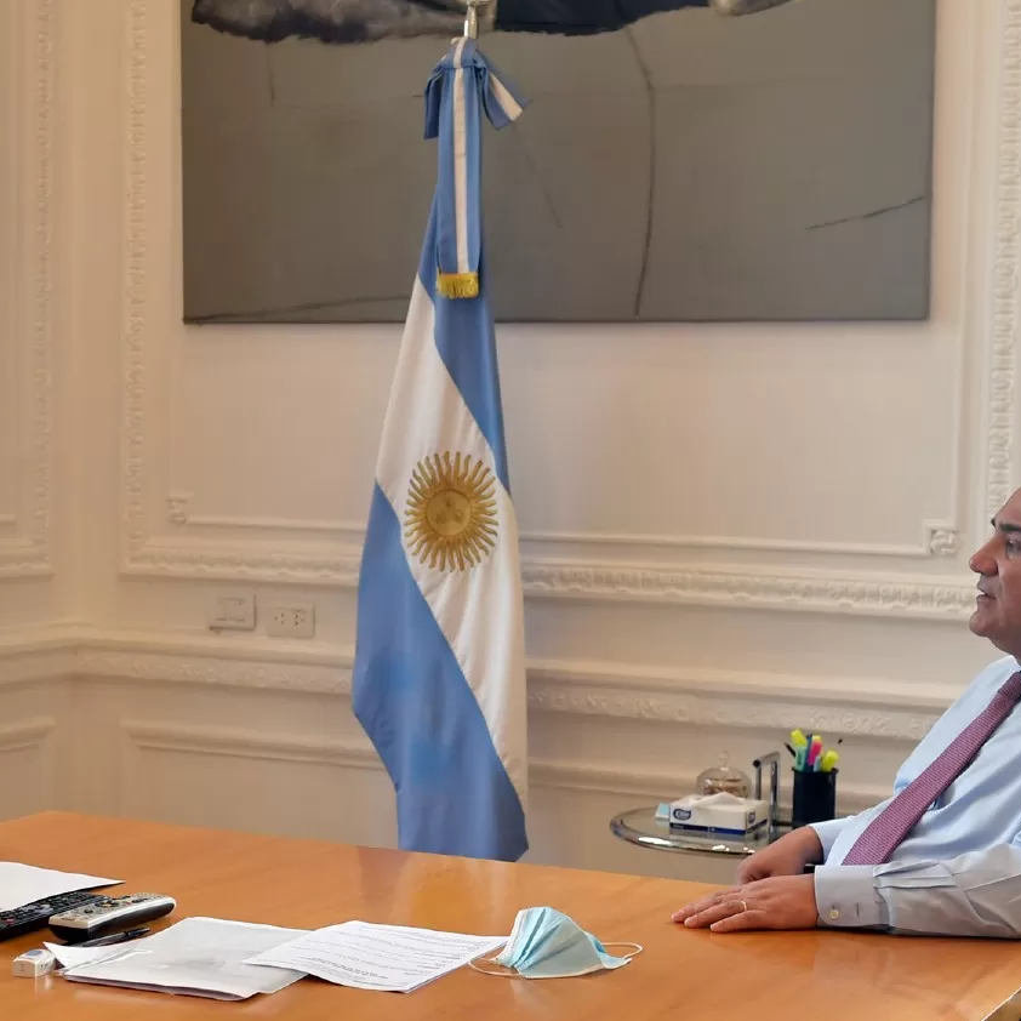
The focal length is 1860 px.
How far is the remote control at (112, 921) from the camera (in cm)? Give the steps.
Edges: (51, 931), (175, 900)
Real span parallel to the image plane: about 16.1 cm
Span in pixels = sqrt((175 - 51)^2 + (931 - 900)^2) = 128 px
Depth = focal length * real span / span in pixels = 1860 * 16.1 / 128 = 234.0 cm
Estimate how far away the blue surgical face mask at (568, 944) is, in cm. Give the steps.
Edges: (517, 914), (629, 963)
Real span parallel to the image plane: about 14.5 cm
Span in pixels = sqrt((629 - 517)^2 + (963 - 914)^2) = 122 px
Depth = focal length * real span / span in pixels = 1860 * 14.5 / 122 = 221.1 cm
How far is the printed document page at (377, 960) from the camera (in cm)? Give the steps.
Edges: (247, 962), (508, 938)
Real span parallel to the image plane: about 31.3 cm
Span in pixels = sqrt((508 - 247)^2 + (962 - 938)^2) = 262 px
Depth = focal length * real span / span in pixels = 1860 * 31.3 / 262 = 222.2 cm
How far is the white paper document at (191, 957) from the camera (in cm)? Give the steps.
Edges: (48, 946), (303, 977)
Real span parallel to the image plane: about 30.2 cm
Span in pixels = sqrt((303 - 48)^2 + (977 - 946)^2) = 257 px
Depth = focal length * real span / span in pixels = 1860 * 30.2 / 257 = 218.6 cm
